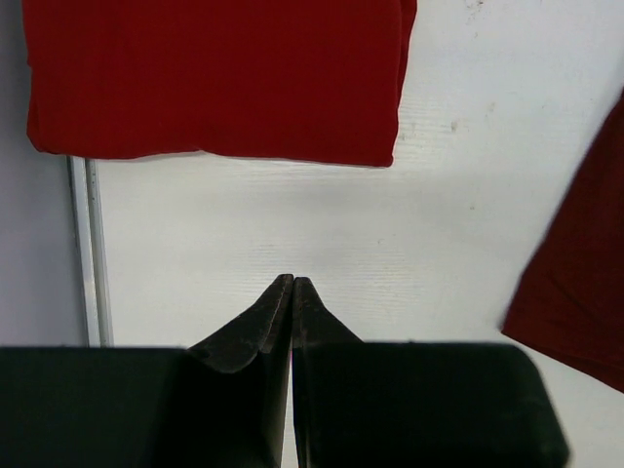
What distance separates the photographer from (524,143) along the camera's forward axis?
0.280 m

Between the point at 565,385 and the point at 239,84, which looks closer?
the point at 239,84

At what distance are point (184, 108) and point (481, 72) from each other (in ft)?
0.689

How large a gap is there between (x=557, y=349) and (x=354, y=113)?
24.6 centimetres

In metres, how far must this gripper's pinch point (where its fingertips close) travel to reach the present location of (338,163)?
0.145

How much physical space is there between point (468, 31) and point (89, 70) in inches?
10.47

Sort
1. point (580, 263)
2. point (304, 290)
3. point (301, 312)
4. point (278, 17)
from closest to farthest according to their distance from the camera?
point (301, 312) < point (304, 290) < point (278, 17) < point (580, 263)

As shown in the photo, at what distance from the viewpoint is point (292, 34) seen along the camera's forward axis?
23.4 cm

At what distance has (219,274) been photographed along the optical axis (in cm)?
31.2

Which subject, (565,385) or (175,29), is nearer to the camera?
(175,29)

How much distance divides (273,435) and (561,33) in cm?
32.3

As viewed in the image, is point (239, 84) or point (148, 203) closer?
point (239, 84)

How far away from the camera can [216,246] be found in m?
0.308

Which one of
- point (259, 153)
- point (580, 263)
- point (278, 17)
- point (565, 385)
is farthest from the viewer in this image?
point (565, 385)

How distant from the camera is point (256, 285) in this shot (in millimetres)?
311

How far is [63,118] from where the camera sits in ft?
0.858

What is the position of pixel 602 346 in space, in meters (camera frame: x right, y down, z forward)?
(0.233, 0.084, 0.298)

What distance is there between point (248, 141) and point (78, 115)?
0.121 meters

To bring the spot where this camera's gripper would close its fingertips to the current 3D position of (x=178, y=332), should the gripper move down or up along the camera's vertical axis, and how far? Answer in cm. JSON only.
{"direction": "down", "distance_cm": 6.2}

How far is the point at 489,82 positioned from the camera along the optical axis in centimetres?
27.3

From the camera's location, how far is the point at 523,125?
27.7 cm

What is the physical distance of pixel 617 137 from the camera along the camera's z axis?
0.891ft

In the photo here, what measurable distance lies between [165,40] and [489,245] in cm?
27.6

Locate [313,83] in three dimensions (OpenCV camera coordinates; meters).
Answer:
(0.003, -0.099, 0.239)

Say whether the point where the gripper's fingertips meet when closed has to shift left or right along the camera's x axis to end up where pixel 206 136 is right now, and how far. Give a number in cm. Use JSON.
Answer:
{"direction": "left", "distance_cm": 6.3}

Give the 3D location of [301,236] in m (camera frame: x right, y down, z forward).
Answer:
(-0.005, -0.003, 0.302)

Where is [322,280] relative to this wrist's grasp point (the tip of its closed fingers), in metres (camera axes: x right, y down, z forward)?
(0.017, 0.015, 0.158)
